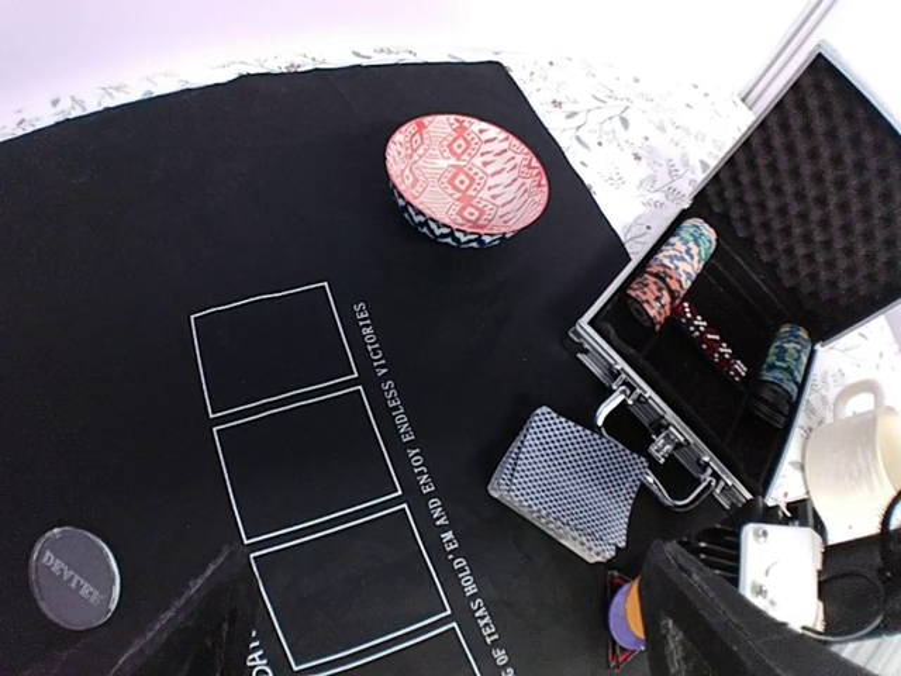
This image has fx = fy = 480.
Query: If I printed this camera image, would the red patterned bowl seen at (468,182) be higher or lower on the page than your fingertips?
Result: Higher.
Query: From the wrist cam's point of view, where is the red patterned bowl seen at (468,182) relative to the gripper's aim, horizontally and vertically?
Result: Right by 1.6 centimetres, up by 3.6 centimetres.
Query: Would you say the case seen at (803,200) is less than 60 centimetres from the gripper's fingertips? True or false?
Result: True.
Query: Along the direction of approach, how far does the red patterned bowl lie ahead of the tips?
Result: Roughly 32.5 centimetres.
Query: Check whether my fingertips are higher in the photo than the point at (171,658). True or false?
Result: True.
